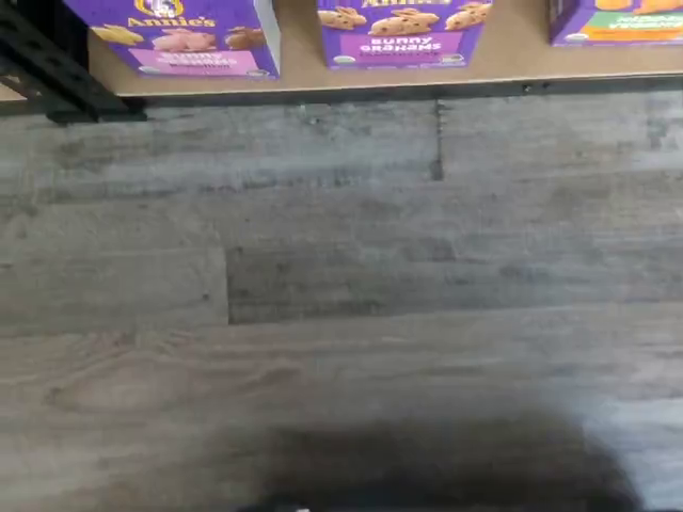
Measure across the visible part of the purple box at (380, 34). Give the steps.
True size ≈ 13.6 cm
Opposite edges: (322, 34), (480, 34)
Size in the image = 480 − 322 = 158 px
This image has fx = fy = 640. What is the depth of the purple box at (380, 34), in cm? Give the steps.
Distance = focal length × true size / size in the image = 640 × 13.6 / 158 = 55.1 cm
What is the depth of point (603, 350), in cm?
67.6
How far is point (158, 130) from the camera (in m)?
0.710
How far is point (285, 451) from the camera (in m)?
0.677
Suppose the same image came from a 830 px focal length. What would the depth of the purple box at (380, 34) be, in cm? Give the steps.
Distance = focal length × true size / size in the image = 830 × 13.6 / 158 = 71.4 cm
